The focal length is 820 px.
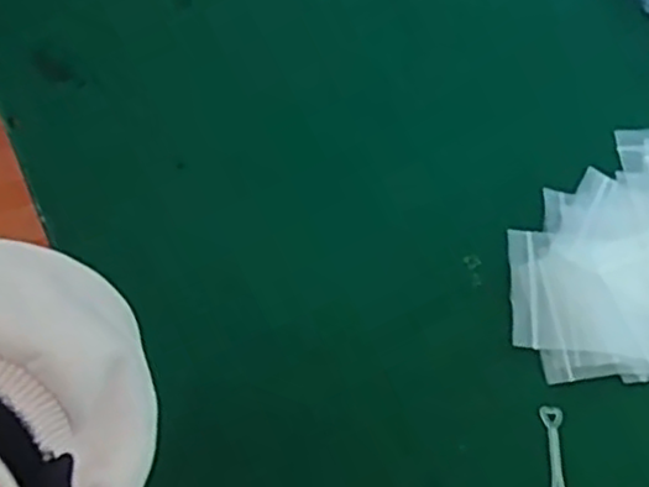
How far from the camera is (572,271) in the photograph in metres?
0.488

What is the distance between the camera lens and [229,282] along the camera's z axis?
822mm

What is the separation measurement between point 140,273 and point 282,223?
143 mm

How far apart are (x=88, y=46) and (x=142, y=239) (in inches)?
7.32

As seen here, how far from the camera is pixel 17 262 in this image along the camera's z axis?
25.7 centimetres

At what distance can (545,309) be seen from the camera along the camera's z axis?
18.62 inches

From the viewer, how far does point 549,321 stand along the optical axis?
46.9 centimetres

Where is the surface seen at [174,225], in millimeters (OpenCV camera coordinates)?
(-139, -15, 778)

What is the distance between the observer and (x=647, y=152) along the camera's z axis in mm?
540

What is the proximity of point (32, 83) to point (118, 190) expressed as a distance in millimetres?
131

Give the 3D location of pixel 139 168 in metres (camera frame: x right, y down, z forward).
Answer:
(-0.161, -0.064, 0.735)

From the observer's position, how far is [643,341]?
1.526ft

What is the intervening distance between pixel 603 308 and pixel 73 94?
1.411 feet

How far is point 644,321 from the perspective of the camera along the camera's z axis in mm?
472

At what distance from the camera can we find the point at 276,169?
2.603ft

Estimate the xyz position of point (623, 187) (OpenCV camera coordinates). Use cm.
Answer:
(19.6, -3.6, 53.3)
